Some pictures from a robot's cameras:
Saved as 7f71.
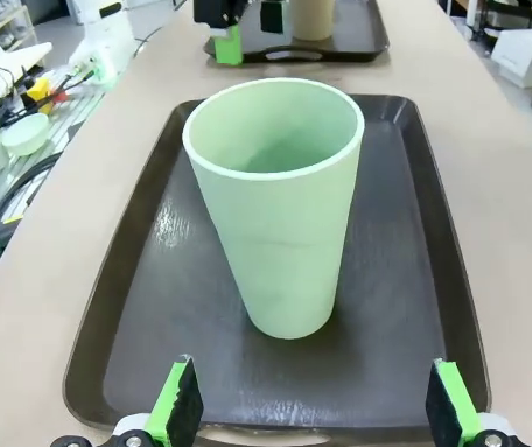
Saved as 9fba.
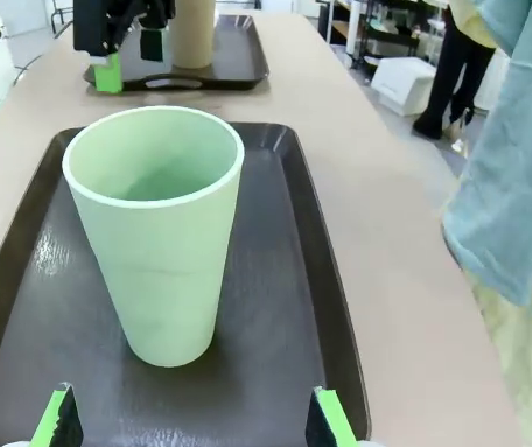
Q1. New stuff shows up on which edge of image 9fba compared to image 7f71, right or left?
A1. right

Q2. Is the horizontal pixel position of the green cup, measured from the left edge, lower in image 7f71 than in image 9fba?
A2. no

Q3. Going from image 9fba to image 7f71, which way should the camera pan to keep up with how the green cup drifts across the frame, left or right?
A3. right

